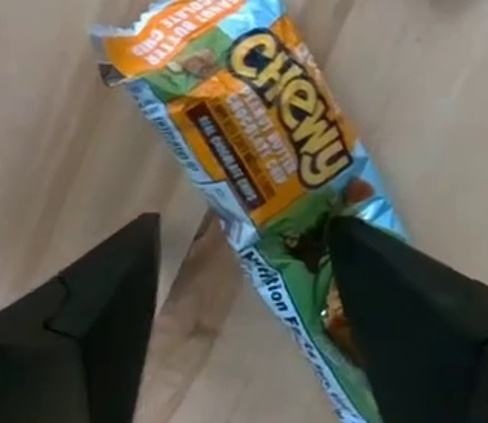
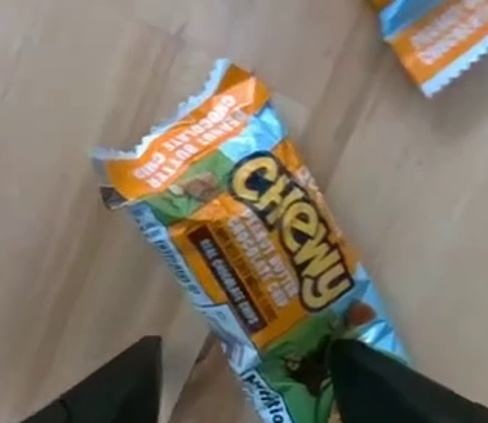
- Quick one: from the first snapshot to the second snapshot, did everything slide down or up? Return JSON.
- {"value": "down"}
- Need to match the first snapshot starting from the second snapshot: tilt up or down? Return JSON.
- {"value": "down"}
